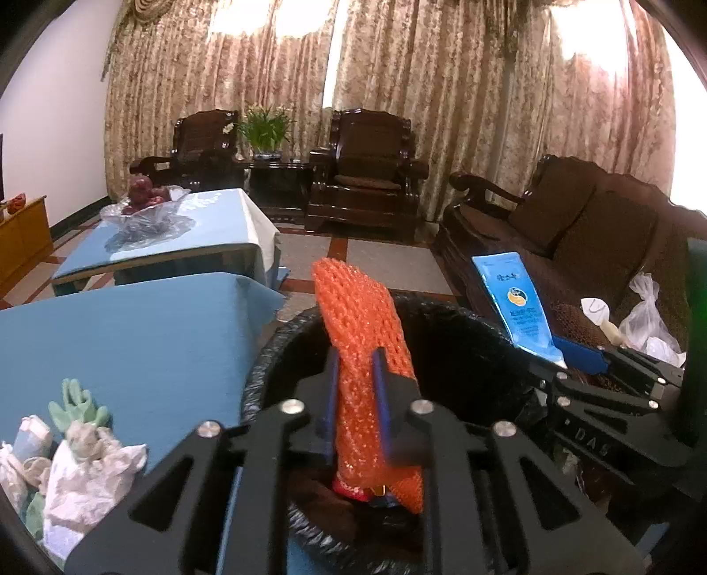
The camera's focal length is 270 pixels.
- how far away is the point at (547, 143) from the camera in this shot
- 1.488 metres
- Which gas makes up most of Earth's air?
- Nitrogen
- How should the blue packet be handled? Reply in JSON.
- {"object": "blue packet", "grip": "gentle pinch on the sides", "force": "light", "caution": "avoid crushing or tearing the packaging"}
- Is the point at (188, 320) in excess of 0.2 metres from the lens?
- Yes
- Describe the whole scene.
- The room has dark wooden chairs and a sofa in front of tall patterned curtains, with a green potted plant between two of the chairs. Tables with blue coverings stand on the left, one holding a bowl of dark red fruit and the other some crumpled items. In the foreground, a black gripper is over a bin lined with a black bag.
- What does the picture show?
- A gripper holds an orange mesh-textured item over a black-lined bin in a living room with dark wooden furniture and patterned curtains.
